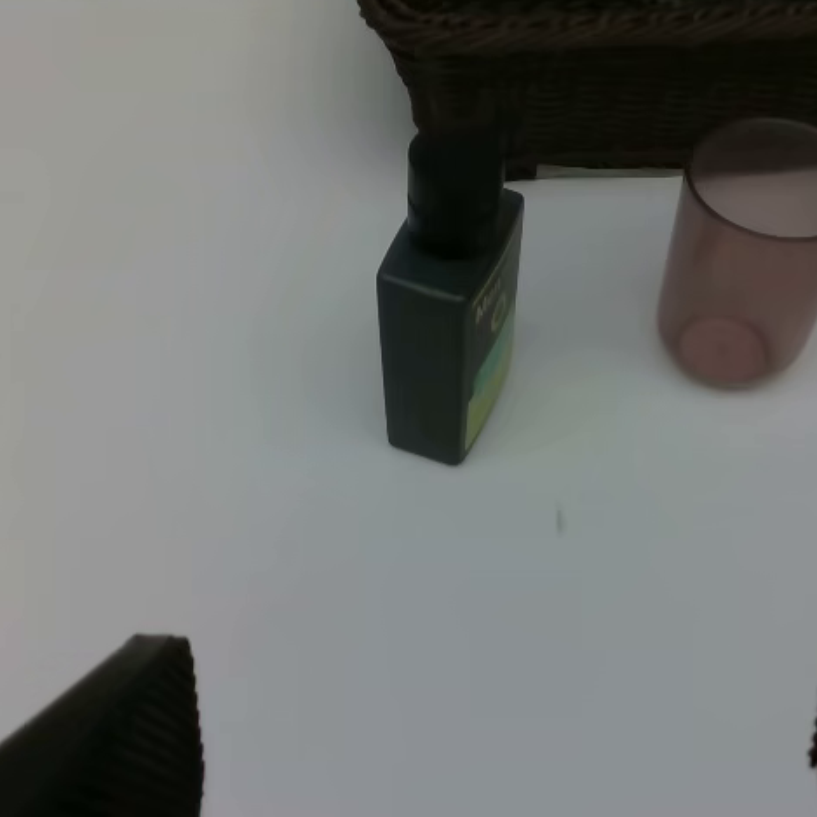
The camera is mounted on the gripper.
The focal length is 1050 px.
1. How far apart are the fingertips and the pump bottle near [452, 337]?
0.236 meters.
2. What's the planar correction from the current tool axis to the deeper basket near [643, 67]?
0.071 meters right; 0.029 meters up.
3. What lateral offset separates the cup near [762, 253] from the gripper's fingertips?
0.099 meters right.
